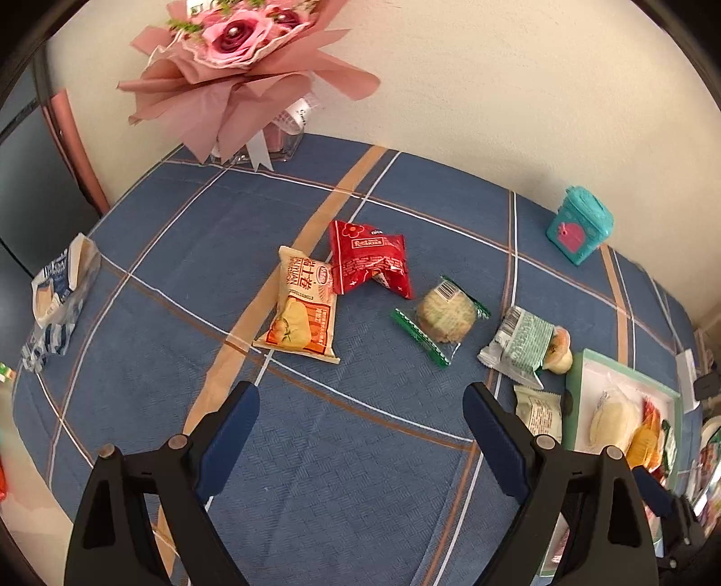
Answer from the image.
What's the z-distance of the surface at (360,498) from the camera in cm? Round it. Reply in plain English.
That's 18 cm.
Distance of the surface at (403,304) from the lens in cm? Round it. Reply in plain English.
Estimated at 26 cm.
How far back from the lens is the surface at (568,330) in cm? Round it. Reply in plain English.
It's 25 cm away.
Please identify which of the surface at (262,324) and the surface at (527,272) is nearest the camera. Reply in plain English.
The nearer one is the surface at (262,324).
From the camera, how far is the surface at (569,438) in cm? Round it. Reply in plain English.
It's 18 cm away.
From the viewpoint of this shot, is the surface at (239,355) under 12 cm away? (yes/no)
No
